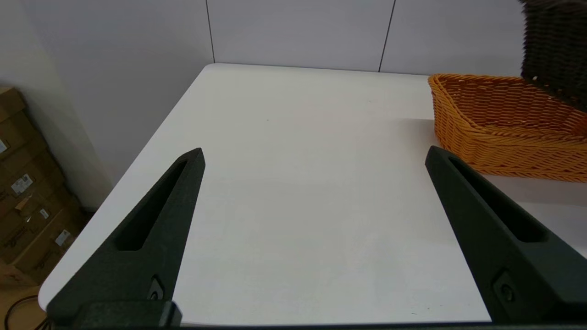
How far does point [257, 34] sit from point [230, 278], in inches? 21.4 inches
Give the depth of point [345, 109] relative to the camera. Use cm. 57.4 centimetres
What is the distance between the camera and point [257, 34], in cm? 65.6 centimetres
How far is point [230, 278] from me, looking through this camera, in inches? 11.9 inches
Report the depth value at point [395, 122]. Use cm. 55.2 centimetres
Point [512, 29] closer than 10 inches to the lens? No
